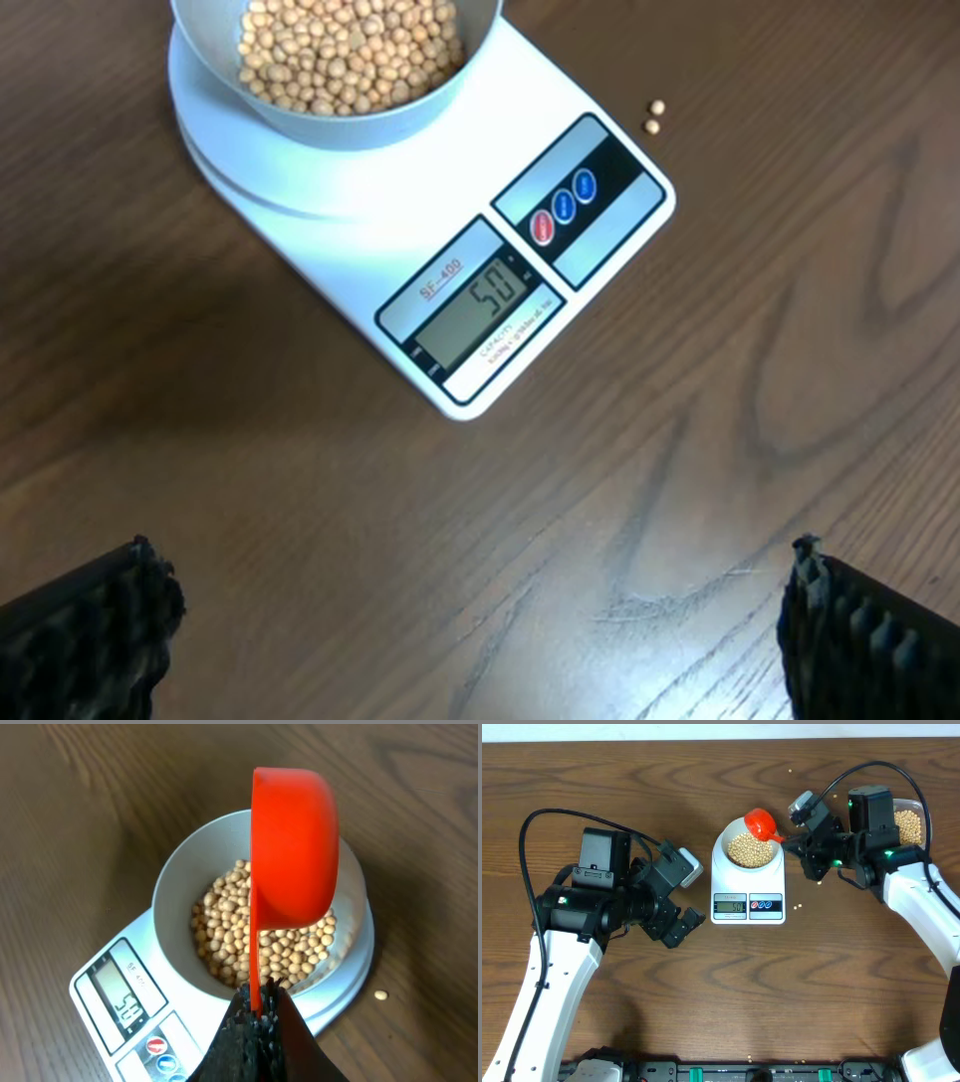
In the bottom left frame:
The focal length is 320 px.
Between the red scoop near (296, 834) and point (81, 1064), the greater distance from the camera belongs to point (81, 1064).
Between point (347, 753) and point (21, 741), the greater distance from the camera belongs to point (21, 741).
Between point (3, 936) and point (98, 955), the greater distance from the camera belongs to point (3, 936).
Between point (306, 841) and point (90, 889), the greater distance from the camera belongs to point (90, 889).
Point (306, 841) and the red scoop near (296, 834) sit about 4 mm from each other.
